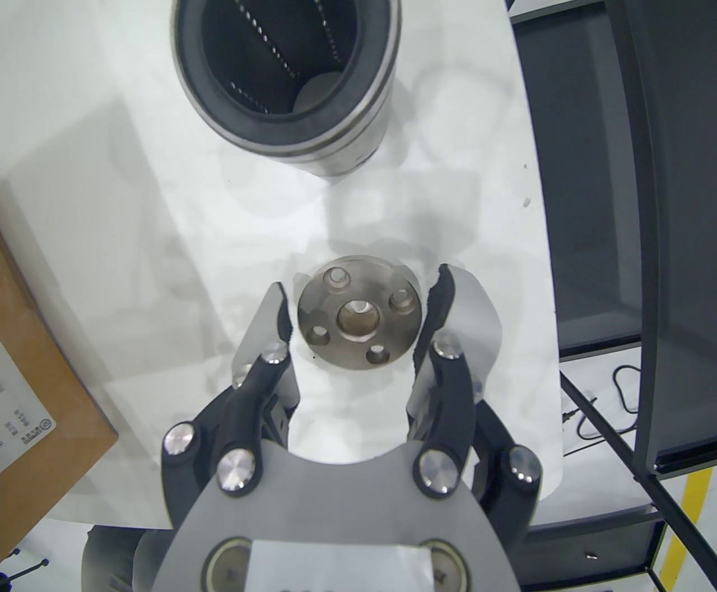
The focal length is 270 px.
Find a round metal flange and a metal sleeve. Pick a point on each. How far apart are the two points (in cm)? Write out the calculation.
Round metal flange: pixel (358, 322), depth ≈ 11.8 cm
Metal sleeve: pixel (369, 112), depth ≈ 5.9 cm
Gap across the image ≈ 5.5 cm
Depth gap = 11.8 - 5.9 = 5.9 cm
Distance = √(gap across the image² + depth gap²) = √(5.5² + 5.9²) = 8.1 cm
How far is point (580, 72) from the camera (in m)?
0.534
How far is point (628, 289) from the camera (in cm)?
63.1
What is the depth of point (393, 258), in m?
0.133
